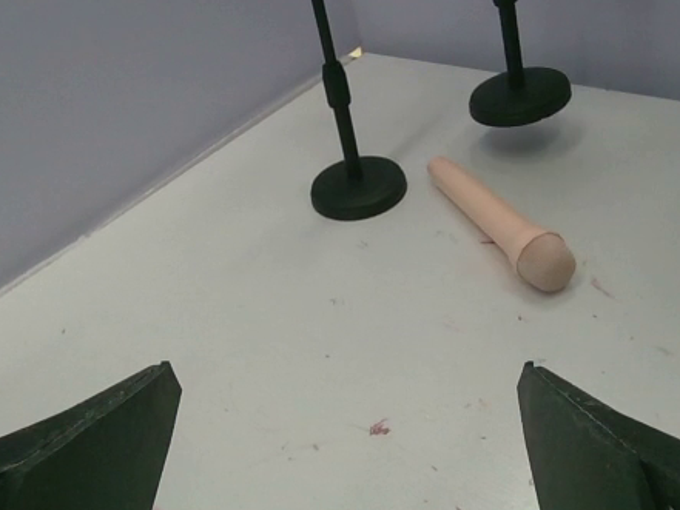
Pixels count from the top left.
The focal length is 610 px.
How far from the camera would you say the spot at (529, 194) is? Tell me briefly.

About 635 millimeters.

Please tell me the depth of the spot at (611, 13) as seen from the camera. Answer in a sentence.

The spot at (611, 13) sits about 761 millimeters away.

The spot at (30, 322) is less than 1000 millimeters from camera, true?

Yes

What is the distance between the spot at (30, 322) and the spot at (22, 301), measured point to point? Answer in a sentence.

They're about 45 millimeters apart.

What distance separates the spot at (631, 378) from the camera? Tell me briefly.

Approximately 436 millimeters.

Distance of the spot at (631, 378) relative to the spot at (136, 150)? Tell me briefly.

637 millimeters

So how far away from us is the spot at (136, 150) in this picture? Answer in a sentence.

The camera is 793 millimeters from the spot at (136, 150).

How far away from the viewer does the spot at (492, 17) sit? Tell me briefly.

Roughly 855 millimeters.

